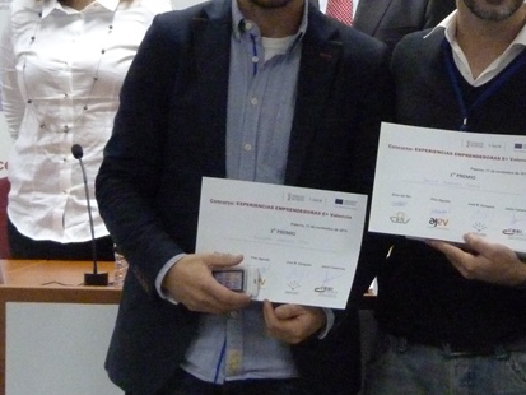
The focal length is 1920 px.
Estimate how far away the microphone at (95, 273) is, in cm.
404.0
